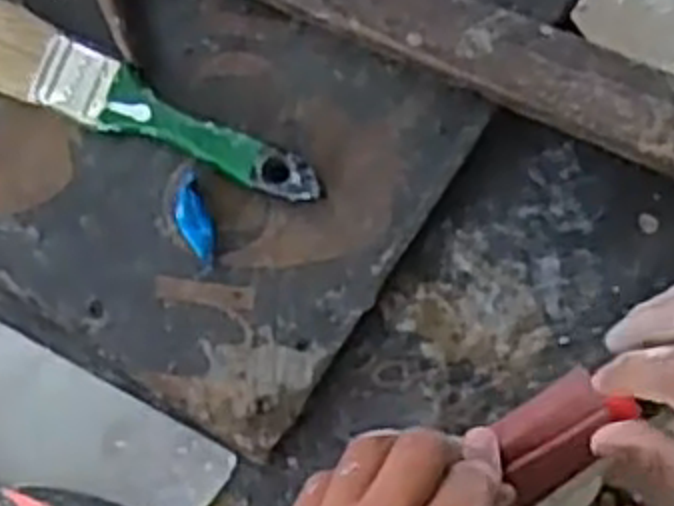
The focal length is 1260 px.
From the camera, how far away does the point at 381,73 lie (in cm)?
57.7

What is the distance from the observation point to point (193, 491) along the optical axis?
0.589 meters

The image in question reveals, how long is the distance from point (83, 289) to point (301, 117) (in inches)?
5.03

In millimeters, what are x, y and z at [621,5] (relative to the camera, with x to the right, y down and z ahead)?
(309, -270, 1361)

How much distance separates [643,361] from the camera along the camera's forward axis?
19.06 inches

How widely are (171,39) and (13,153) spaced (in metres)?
0.091

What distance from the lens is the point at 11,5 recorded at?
0.593 meters

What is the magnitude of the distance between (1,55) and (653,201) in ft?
1.013

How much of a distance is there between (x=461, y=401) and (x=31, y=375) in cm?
20.7

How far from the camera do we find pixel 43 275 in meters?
0.588

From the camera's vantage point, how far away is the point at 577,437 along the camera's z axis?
1.764ft

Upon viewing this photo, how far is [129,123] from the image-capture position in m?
0.582

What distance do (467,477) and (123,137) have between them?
0.743 feet

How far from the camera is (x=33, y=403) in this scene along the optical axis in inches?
23.94

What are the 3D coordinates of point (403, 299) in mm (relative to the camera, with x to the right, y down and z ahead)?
(31, 22, 586)

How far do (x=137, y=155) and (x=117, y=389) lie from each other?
4.42 inches

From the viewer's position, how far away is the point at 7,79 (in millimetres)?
595

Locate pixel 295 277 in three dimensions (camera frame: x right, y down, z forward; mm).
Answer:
(-19, 11, 575)
